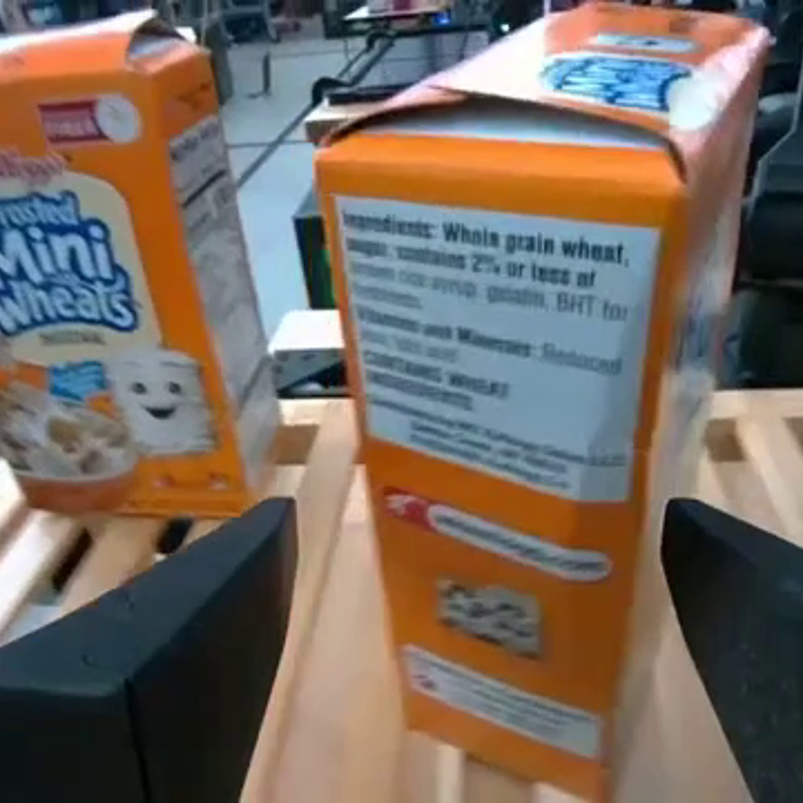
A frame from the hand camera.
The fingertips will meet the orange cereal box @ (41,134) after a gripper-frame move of 9.3cm to the left, 5.8cm up and 6.9cm forward.
